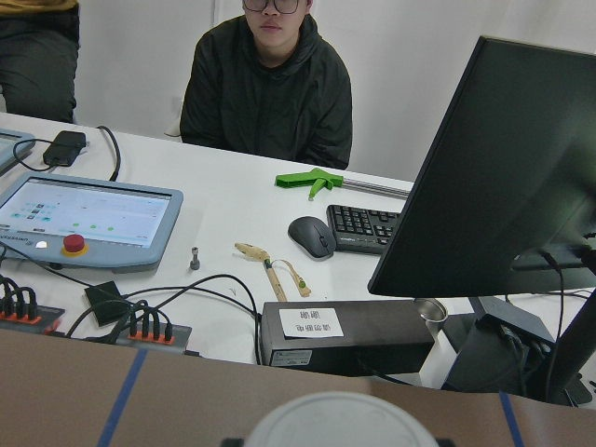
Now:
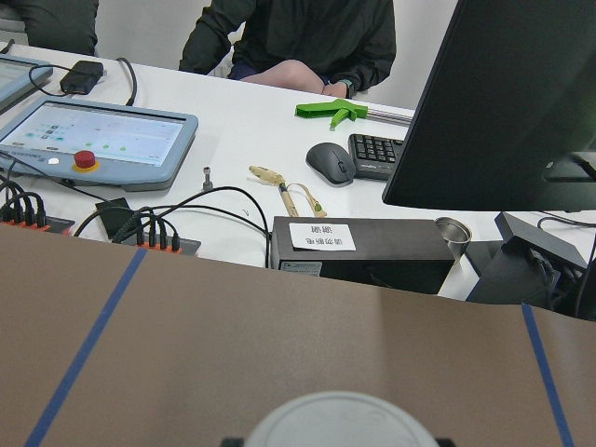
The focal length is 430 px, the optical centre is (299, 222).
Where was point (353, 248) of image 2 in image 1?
[341, 333]
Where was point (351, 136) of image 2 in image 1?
[329, 207]
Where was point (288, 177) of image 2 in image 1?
[272, 252]
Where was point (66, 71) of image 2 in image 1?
[49, 143]
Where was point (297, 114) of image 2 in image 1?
[277, 184]
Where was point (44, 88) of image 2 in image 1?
[25, 160]
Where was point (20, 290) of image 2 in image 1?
[23, 403]
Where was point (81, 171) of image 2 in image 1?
[70, 255]
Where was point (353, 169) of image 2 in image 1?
[333, 243]
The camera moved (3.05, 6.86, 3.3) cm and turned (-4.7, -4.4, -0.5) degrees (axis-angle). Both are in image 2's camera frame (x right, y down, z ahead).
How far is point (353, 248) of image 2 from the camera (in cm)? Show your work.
Same point in image 1: (341, 333)
Lens distortion: small
Corrected for the turn = (341, 333) rotated by (4.7, 4.4, 0.5) degrees = (373, 298)
Shift in y = 298 - 248 = 50 px
Pixels from centre = 298 - 222 = 76 px
Depth = (focal length * move down - pixels from centre * move ahead) / shift = (430 * 6.86 - 76 * 3.3) / 50 = (2949.8 - 250.8) / 50 = 2699 / 50 = 54.0 cm
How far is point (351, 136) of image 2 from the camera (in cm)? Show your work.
Same point in image 1: (329, 207)
Lens distortion: small
Corrected for the turn = (329, 207) rotated by (4.7, 4.4, 0.5) degrees = (363, 172)
Shift in y = 172 - 136 = 36 px
Pixels from centre = 172 - 222 = -50 px
Depth = (focal length * move down - pixels from centre * move ahead) / shift = (430 * 6.86 - (-50) * 3.3) / 36 = (2949.8 - (-165)) / 36 = 3114.8 / 36 = 86.5 cm
